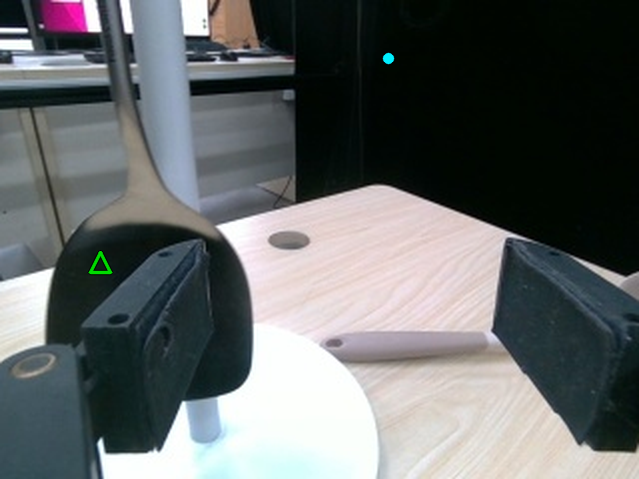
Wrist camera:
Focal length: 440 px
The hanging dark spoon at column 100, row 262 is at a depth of 6.0 in.
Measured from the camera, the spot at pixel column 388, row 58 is 55.5 in away.
